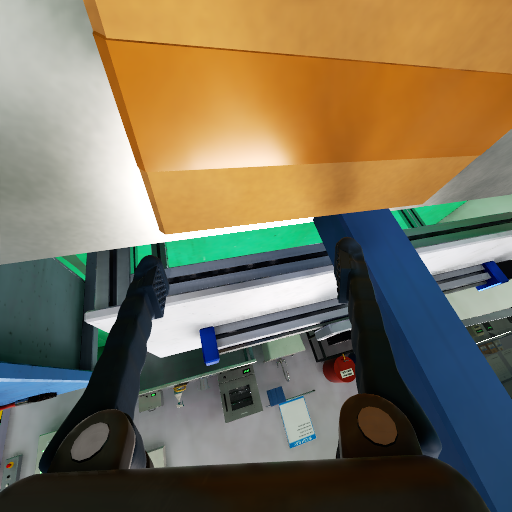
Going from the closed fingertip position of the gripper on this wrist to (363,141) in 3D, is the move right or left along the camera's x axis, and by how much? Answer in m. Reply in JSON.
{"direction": "right", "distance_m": 0.056}

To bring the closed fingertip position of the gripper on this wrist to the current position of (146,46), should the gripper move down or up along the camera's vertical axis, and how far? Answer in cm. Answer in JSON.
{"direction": "up", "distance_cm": 6.2}

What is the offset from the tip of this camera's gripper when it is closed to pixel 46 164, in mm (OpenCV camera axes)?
(-158, -78, 5)

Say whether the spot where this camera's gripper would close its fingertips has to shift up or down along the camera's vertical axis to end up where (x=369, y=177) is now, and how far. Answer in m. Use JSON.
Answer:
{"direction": "up", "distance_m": 0.053}

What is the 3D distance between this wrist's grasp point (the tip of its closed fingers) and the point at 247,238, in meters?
1.736

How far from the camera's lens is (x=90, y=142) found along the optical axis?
0.578ft

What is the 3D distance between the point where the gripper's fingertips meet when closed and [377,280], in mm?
157

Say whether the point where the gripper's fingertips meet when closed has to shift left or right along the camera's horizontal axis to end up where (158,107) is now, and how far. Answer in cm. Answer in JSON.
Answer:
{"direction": "left", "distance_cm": 2.6}

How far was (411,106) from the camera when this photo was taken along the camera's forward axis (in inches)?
3.95

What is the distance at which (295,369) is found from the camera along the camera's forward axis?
12.718 feet

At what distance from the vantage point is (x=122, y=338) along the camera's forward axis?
0.338 feet

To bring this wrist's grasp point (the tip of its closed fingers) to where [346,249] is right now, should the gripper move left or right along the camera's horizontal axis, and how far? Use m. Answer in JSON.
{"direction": "right", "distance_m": 0.064}

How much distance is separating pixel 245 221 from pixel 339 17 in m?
0.095

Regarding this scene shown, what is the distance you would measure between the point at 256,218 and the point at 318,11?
93mm

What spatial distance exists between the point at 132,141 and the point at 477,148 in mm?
186

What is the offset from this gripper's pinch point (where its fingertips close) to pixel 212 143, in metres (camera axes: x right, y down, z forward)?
(-0.012, -0.050, -0.085)

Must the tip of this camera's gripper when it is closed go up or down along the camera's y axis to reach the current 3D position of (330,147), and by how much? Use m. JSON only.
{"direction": "up", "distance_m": 0.057}

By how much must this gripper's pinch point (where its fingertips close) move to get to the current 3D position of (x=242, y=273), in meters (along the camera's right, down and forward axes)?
(-0.022, 0.029, 0.297)

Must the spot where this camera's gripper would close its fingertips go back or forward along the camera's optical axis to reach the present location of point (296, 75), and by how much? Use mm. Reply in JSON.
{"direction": "back", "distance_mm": 99}

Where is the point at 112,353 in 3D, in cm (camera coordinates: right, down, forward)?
(-5.9, 4.0, 9.6)
